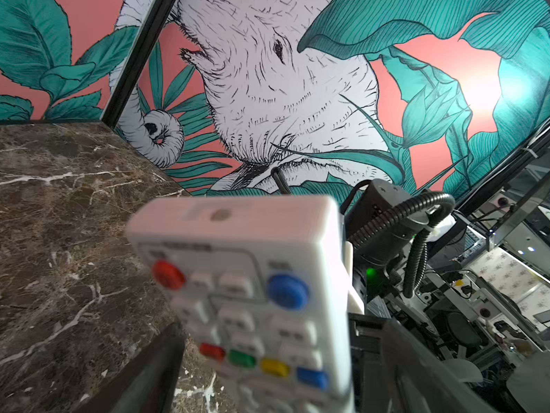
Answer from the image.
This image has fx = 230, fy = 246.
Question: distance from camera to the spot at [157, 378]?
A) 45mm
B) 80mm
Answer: B)

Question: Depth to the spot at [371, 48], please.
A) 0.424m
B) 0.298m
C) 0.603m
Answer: C)

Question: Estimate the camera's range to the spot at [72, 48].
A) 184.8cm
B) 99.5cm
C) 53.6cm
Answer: C)

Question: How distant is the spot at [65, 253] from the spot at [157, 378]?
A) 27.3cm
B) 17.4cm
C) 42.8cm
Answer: C)

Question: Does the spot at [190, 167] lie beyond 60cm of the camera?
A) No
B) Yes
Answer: B)

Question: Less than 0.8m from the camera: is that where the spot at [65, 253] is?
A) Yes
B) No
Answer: A)

